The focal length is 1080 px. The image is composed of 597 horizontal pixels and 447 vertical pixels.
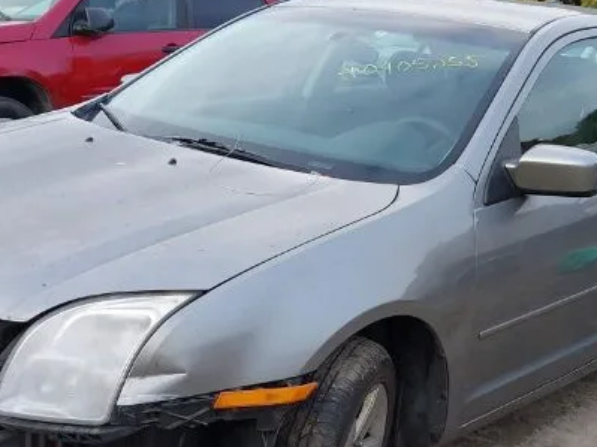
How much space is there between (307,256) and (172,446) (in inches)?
24.6

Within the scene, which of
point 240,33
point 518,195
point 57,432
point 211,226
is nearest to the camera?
point 57,432

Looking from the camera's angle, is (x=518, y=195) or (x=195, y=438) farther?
(x=518, y=195)

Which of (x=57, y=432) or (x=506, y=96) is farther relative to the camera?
(x=506, y=96)

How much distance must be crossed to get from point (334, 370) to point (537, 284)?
1.06 metres

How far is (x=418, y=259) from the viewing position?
3.23 meters

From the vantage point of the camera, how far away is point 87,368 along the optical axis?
2591 millimetres

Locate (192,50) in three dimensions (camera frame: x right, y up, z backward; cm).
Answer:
(-44, 72, -458)

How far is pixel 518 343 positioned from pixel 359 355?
2.90ft

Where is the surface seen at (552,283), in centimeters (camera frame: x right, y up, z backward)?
(90, -21, -384)

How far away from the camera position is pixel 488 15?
4.26 m

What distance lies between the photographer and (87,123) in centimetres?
413

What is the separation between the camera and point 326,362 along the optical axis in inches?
118

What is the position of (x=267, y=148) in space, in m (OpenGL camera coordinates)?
(-0.11, 0.25, -3.70)

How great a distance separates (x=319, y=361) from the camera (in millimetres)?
2878

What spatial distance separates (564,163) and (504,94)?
414 mm

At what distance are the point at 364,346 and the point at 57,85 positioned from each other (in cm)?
477

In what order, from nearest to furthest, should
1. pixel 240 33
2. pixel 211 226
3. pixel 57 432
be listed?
1. pixel 57 432
2. pixel 211 226
3. pixel 240 33

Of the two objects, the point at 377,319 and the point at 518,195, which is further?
the point at 518,195

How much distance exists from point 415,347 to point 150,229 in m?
0.98

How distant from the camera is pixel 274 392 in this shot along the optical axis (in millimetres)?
2762

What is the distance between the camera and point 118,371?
2578mm

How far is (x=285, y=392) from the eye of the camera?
2782mm
